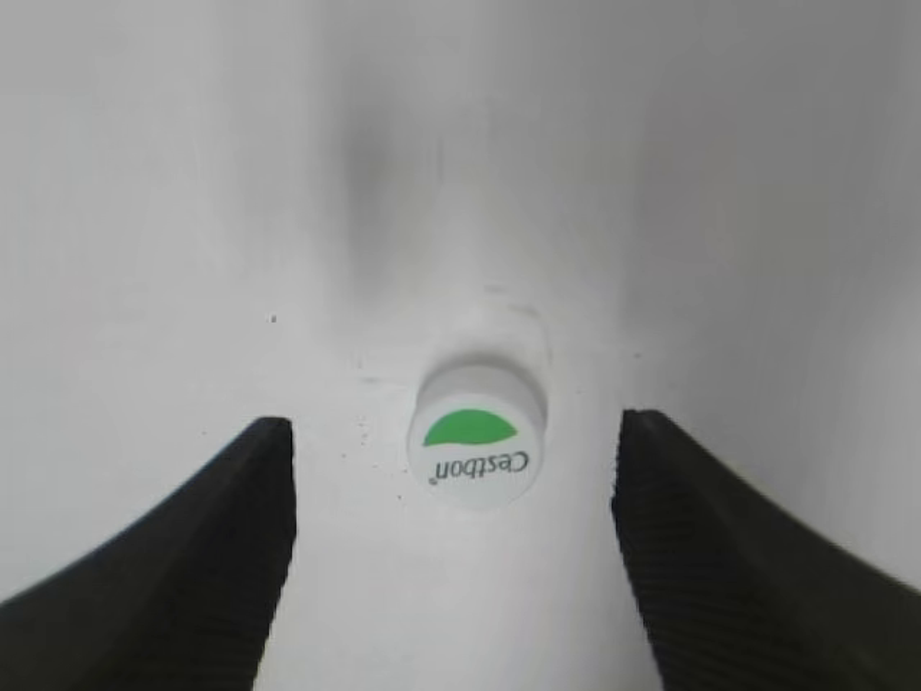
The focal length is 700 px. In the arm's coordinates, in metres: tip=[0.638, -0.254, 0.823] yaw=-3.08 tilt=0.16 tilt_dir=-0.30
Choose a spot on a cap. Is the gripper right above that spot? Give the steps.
Cap: pixel (475, 445)
Where the gripper would land: (478, 377)
Error right in the picture ~ 0.000 m
Error up in the picture ~ -0.015 m
Picture right, in the arm's axes = (cos(yaw), sin(yaw)) = (cos(-3.08), sin(-3.08)) = (-0.998, -0.062)
Picture up, in the arm's axes = (-sin(yaw), cos(yaw)) = (0.062, -0.998)
Move = error right * picture right + error up * picture up = 0.000 * (-0.998, -0.062) + (-0.015) * (0.062, -0.998) = (-0.001, 0.015) m
New position = tip + move = (0.638, -0.254) + (-0.001, 0.015) = (0.637, -0.239) m
Length of the move = sqrt((-0.001)**2 + 0.015**2) = 0.015 m
Lined up (within 0.02 m)? 0.015 < 0.02, so yes
